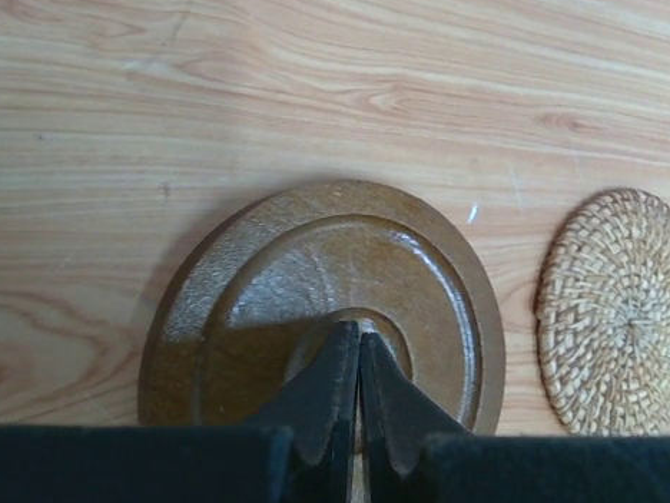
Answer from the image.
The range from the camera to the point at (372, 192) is 15.4 cm.
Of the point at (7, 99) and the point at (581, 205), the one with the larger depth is the point at (581, 205).
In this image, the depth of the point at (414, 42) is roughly 17.3 cm.
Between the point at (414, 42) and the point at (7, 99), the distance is 11.2 cm.
